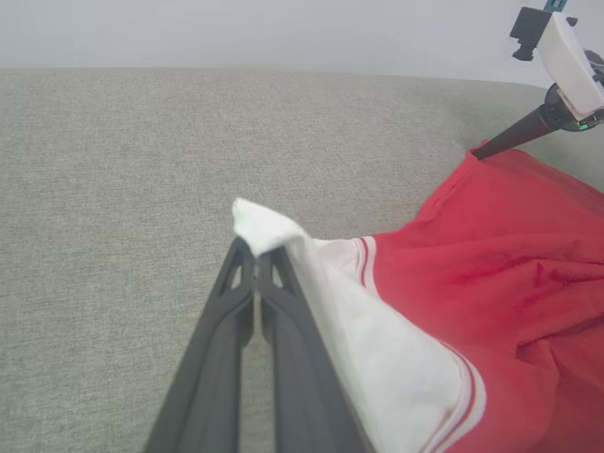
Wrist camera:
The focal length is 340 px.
As far as I can tell, the point at [396, 289] is 22.7 cm from the camera.
As far as I can tell, the pale wall seen at [175, 25] is 50.1 cm from the camera.
As far as I can tell, the garment seen at [552, 272] is 25.7 cm from the camera.
As far as I can tell, the point at [213, 351] is 6.4 cm from the camera.
As far as I can tell, the point at [535, 283] is 25.2 cm from the camera.
